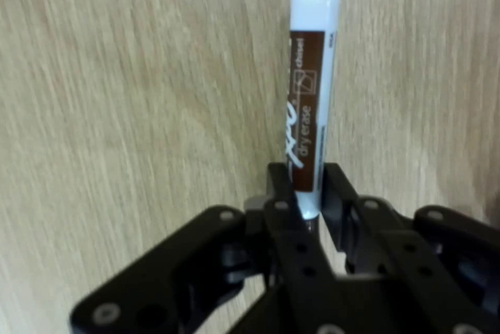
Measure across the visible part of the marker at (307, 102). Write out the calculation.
Physical size ≈ 1.6 cm
Edges: (287, 101), (329, 104)
Apparent size = √((329 − 287)² + (104 − 101)²) = 42 px
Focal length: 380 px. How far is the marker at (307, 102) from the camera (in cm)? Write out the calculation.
Distance = focal length × physical size ÷ apparent size = 380 × 1.6 ÷ 42 = 14.5 cm
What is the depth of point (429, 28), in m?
0.16
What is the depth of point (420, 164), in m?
0.18
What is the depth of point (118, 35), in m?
0.16
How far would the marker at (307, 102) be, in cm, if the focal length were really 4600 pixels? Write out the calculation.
Distance = focal length × physical size ÷ apparent size = 4600 × 1.6 ÷ 42 = 175.2 cm
